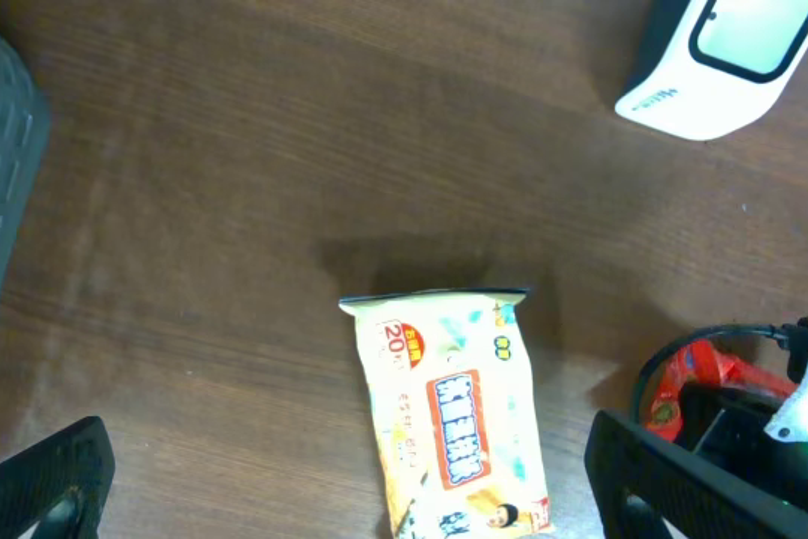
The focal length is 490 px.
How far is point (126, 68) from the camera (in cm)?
35.7
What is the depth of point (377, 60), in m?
0.373
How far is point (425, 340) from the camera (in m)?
0.342
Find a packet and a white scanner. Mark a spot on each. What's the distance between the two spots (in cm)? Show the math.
Packet: at (443, 354), depth ~ 34.2 cm
White scanner: at (721, 45), depth ~ 32.4 cm
Difference in the image plane ~ 28.0 cm
Depth difference = 34.2 - 32.4 = 1.8 cm
Total distance = sqrt(difference in the image plane**2 + depth difference**2) = sqrt(28.0**2 + 1.8**2) = 28.1 cm
